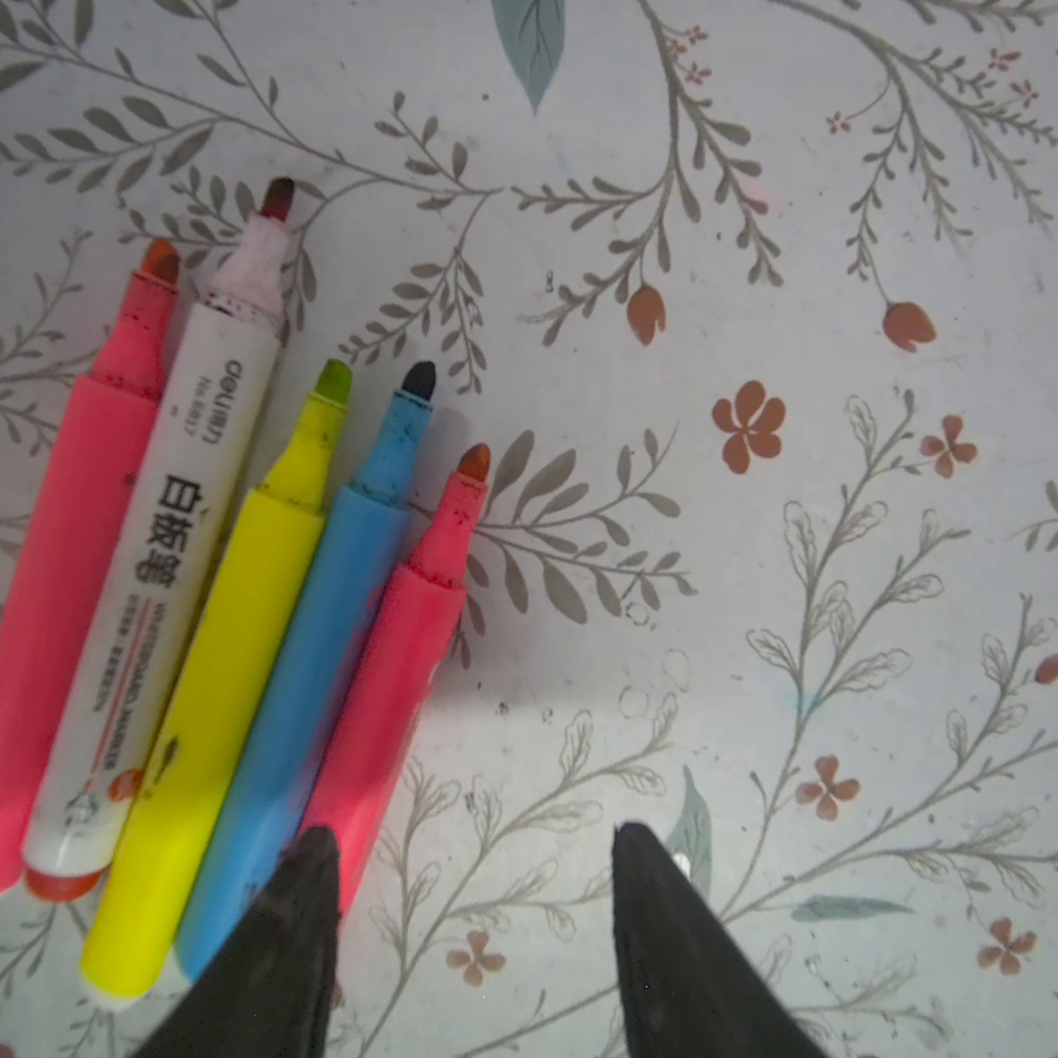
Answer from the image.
1. How far does the yellow pen at 274,541 sit from the red pen at 410,635, in cm?
Going straight from the red pen at 410,635 to the yellow pen at 274,541 covers 3.0 cm.
2. how long is the yellow pen at 274,541
Answer in cm.
The physical length of the yellow pen at 274,541 comes to roughly 11.9 cm.
3. Is the width of the yellow pen at 274,541 above 3 cm?
No.
4. what depth is the red pen at 410,635 at
Answer in cm.
The camera is separated from the red pen at 410,635 by 11.3 cm.
